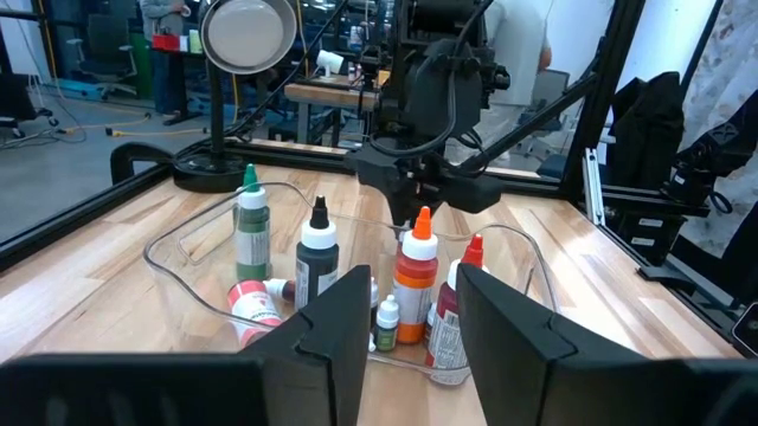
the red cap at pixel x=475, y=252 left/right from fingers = right: 5.5 centimeters
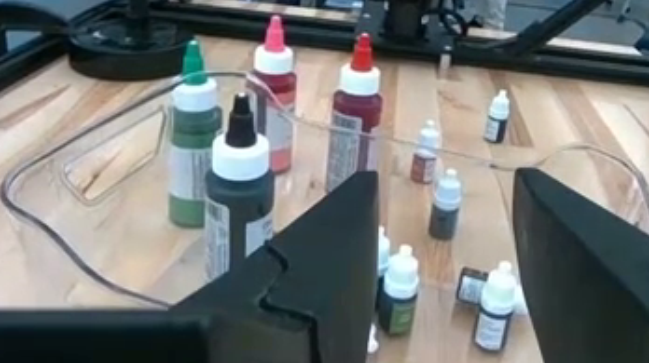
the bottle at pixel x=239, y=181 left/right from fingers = left: 7.9 centimeters
